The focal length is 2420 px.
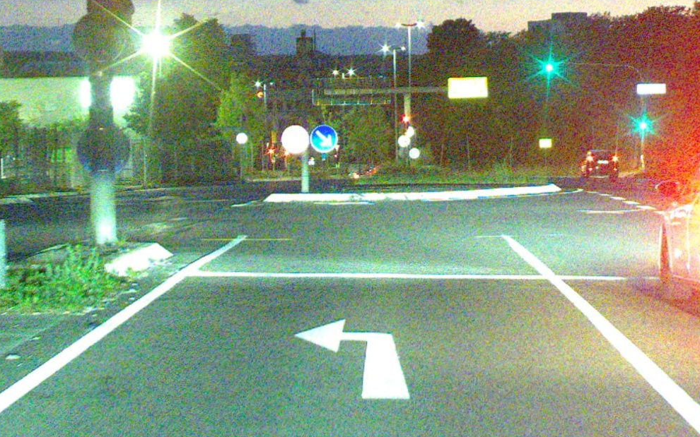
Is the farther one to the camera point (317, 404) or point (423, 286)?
point (423, 286)

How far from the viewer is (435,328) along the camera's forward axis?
17918 millimetres

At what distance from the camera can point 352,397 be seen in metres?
13.5

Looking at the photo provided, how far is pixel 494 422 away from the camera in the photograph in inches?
489

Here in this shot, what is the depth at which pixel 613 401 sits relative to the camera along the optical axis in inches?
528

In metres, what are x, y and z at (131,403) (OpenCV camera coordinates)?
(-1.18, 0.99, 13.11)

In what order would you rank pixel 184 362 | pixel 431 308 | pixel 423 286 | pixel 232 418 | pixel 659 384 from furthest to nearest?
pixel 423 286 > pixel 431 308 > pixel 184 362 > pixel 659 384 > pixel 232 418

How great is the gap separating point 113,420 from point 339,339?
479 cm

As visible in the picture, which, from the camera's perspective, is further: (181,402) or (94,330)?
(94,330)

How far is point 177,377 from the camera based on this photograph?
14.5m

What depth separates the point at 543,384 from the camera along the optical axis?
14.2 meters

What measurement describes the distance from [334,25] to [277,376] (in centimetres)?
3910

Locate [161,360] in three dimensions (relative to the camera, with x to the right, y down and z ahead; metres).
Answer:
(-1.19, 0.89, 15.34)

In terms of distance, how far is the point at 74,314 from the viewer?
61.7ft

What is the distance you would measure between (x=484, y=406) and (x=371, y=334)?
4019 mm

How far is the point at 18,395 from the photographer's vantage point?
13.5 metres

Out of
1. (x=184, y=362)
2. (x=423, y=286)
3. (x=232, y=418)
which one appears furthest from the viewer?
(x=423, y=286)

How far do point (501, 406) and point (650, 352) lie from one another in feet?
10.4

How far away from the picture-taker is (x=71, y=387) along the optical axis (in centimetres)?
1389

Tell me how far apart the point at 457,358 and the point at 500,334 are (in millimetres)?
1824

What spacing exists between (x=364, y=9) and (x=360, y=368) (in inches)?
1530

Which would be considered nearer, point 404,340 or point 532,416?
point 532,416

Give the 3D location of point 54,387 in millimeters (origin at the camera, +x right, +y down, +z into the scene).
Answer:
(-1681, 953, 13847)
